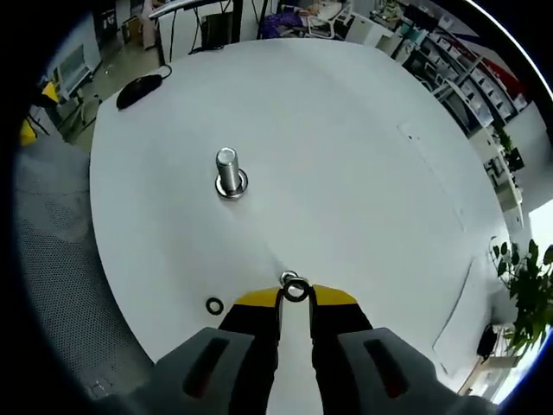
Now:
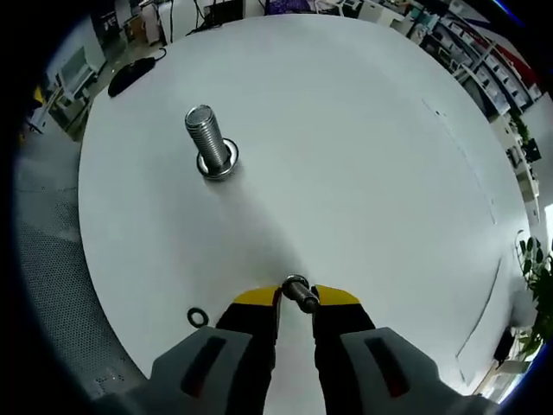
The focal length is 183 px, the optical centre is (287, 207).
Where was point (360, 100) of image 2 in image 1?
[341, 133]
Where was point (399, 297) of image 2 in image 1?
[368, 291]
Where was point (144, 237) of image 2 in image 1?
[166, 243]
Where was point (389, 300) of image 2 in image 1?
[360, 292]
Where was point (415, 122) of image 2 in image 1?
[387, 150]
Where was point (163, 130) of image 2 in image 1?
[178, 152]
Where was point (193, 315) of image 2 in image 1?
[211, 304]
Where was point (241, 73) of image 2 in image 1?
[243, 105]
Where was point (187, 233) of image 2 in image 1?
[205, 240]
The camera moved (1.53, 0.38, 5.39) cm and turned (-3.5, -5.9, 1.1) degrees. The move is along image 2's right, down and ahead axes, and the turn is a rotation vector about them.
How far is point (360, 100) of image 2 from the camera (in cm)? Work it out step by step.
Match in image 1: (341, 133)
Lens distortion: too large to triangulate
Depth ≈ 19.7 cm
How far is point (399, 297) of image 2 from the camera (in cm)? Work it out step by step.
Match in image 1: (368, 291)
Lens distortion: too large to triangulate
Depth ≈ 13.5 cm
